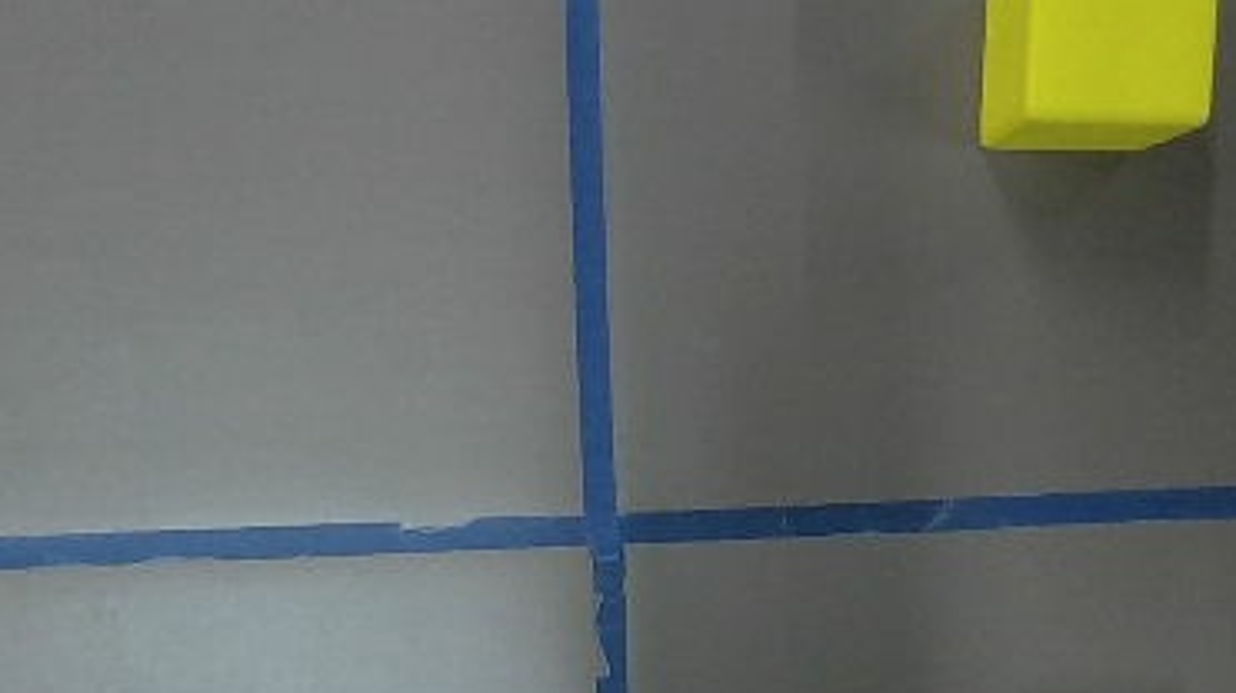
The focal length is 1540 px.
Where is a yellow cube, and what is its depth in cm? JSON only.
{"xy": [1101, 18], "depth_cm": 41.3}
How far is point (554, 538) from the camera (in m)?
0.480
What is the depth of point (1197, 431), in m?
0.473
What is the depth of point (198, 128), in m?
0.467
